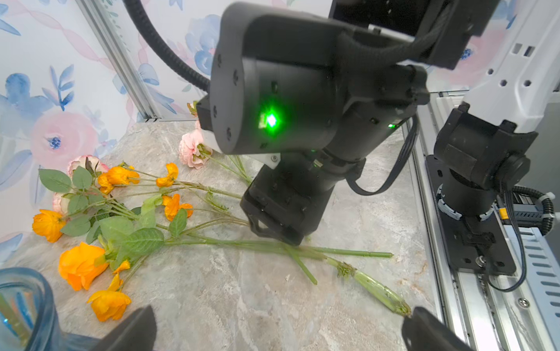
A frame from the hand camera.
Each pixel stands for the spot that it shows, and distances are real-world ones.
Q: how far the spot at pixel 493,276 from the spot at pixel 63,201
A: approx. 69 centimeters
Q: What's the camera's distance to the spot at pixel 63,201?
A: approx. 50 centimeters
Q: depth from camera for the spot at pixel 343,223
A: approx. 41 centimeters
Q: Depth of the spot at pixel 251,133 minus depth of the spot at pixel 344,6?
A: approx. -4 centimeters
